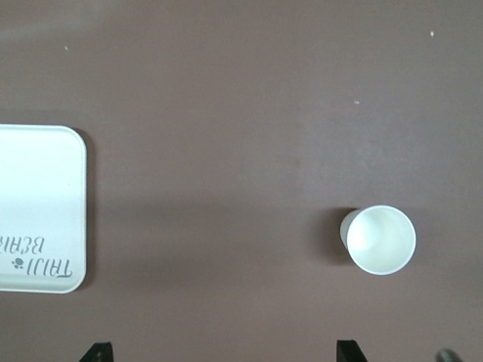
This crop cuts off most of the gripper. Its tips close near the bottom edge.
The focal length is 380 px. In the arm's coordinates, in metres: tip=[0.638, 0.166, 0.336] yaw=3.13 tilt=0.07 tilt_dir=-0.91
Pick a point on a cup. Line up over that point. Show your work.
Cup: pixel (380, 241)
Going straight down, the gripper lands at: (250, 239)
Gap right in the image ≈ 0.167 m
Gap up in the image ≈ -0.003 m
Image right, in the arm's axes = (cos(yaw), sin(yaw)) = (cos(3.13), sin(3.13)) = (-1.000, 0.012)
Image up, in the arm's axes = (-sin(yaw), cos(yaw)) = (-0.012, -1.000)
Move = gap right · image right + gap up · image up = 0.167 · (-1.000, 0.012) + (-0.003) · (-0.012, -1.000) = (-0.167, 0.005) m
Target = tip + move = (0.638, 0.166) + (-0.167, 0.005) = (0.471, 0.171) m
Length of the move = √((-0.167)² + 0.005²) = 0.167 m
Lined up before moving (within 0.02 m)? 0.167 ≥ 0.02, so no
